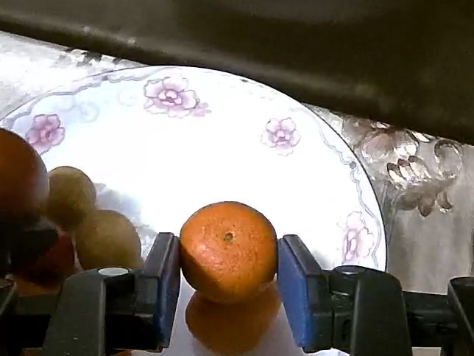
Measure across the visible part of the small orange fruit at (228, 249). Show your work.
Actual size ~ 2.6 cm
Endpoints: (228, 202), (228, 303)
Size in pixels = 303 - 202 = 101 px
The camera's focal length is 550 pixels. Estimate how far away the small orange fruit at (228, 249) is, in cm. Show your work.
Depth = focal length * actual size / size in pixels = 550 * 2.6 / 101 = 14.2 cm
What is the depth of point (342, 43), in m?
0.247
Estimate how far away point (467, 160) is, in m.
0.245
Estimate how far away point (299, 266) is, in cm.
10.7
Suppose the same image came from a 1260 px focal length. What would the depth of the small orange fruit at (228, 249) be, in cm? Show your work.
Depth = focal length * actual size / size in pixels = 1260 * 2.6 / 101 = 32.4 cm
